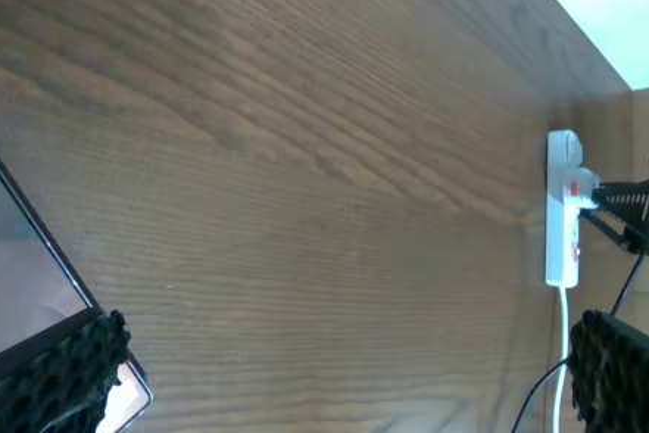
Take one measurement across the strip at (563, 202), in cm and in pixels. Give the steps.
Real size ≈ 20.1 cm
Endpoints: (562, 286), (565, 130)
Size in pixels = √((565 - 562)² + (286 - 130)²) = 156 px
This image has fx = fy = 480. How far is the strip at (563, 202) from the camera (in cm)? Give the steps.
Distance = focal length × real size / size in pixels = 480 × 20.1 / 156 = 61.8 cm
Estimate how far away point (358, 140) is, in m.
0.37
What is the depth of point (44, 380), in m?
0.07
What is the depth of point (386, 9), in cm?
40.7
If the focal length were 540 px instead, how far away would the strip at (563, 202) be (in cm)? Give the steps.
Distance = focal length × real size / size in pixels = 540 × 20.1 / 156 = 69.6 cm
